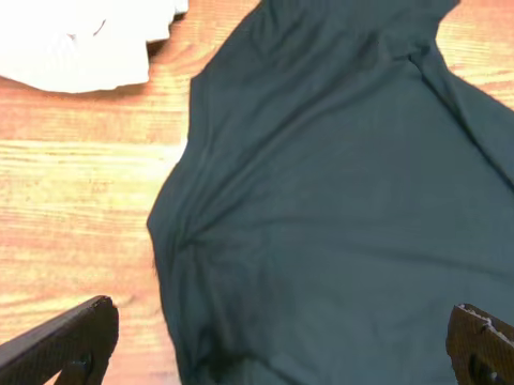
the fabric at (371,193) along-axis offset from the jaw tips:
29.7 cm
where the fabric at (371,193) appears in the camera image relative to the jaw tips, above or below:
above
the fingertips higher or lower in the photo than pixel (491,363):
higher
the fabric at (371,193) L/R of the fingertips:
right
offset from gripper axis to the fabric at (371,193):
right: 10.1 cm and down: 10.8 cm
